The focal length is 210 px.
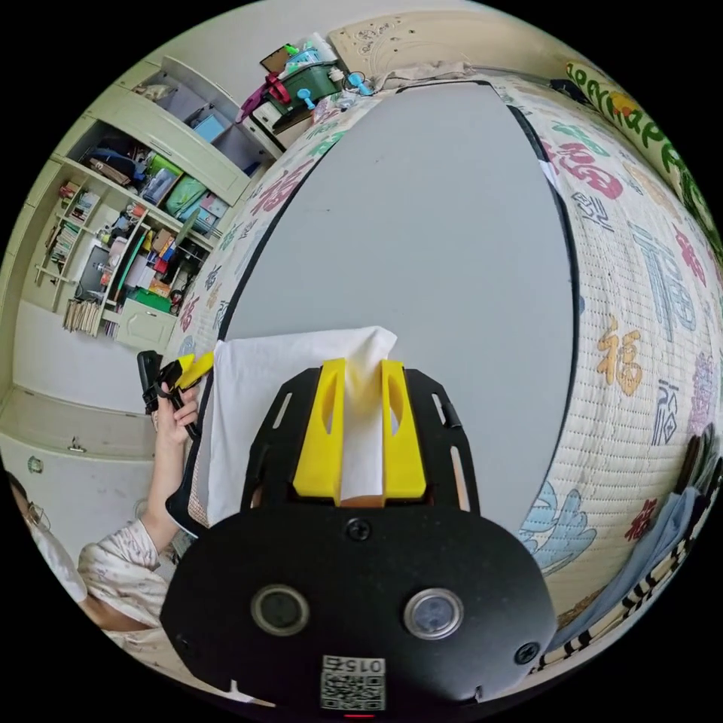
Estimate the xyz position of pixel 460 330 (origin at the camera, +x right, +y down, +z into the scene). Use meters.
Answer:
(0.078, -0.030, 0.159)

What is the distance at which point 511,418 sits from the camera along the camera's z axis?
0.128m

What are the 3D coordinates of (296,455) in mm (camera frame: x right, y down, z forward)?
(-23, 30, 69)

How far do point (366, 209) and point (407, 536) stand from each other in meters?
0.314

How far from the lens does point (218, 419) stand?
0.803ft

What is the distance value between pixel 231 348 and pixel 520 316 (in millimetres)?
326

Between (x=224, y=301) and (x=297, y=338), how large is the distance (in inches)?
11.47

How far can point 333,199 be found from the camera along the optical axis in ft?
0.903

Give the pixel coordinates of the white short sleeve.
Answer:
(255, 392)

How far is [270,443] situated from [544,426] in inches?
6.68

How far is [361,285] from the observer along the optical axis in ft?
0.693

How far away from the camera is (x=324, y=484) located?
2.40 inches

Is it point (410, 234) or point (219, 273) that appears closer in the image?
point (410, 234)

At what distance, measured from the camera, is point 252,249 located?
37.1 centimetres

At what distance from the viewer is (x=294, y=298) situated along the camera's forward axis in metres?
0.254

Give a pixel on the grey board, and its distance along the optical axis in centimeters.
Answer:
[422,226], 19.3 centimeters

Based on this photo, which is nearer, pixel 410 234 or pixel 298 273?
pixel 410 234

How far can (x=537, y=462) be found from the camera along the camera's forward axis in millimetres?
110

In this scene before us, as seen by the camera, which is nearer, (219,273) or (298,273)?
(298,273)
